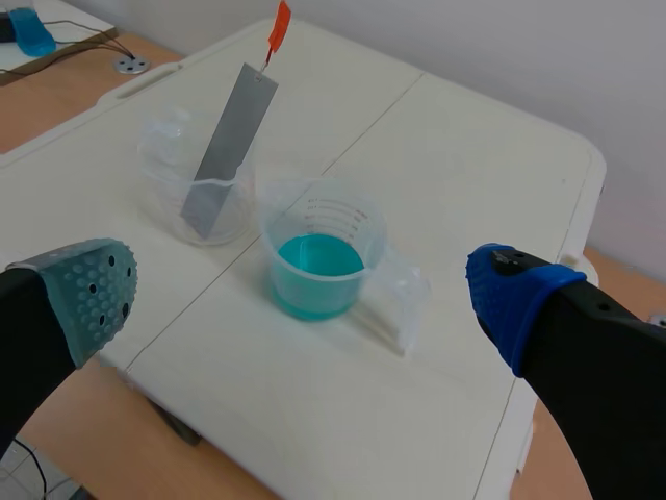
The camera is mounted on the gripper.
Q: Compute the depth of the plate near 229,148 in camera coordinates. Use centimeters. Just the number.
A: 34
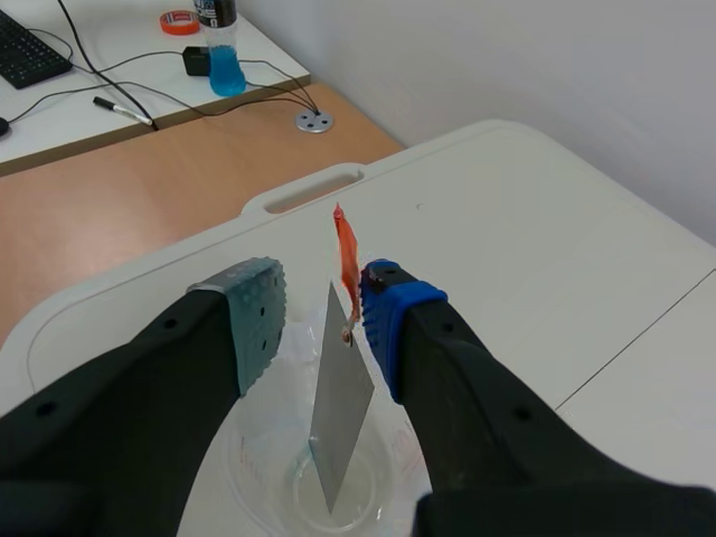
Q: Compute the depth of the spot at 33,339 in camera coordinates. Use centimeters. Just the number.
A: 30
